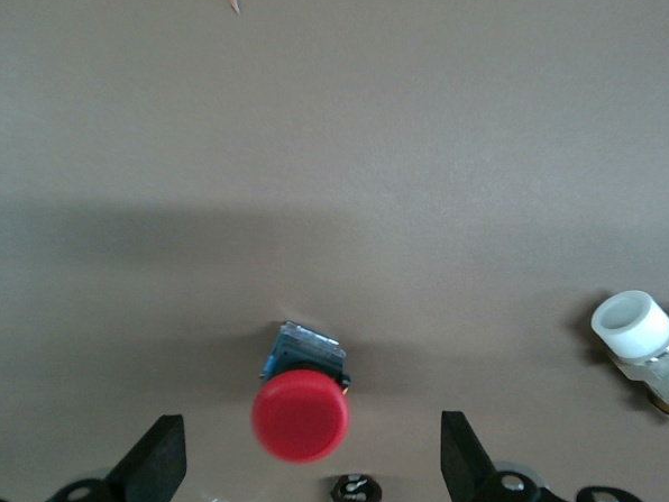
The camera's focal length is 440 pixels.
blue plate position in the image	No blue plate in this image.
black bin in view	No.
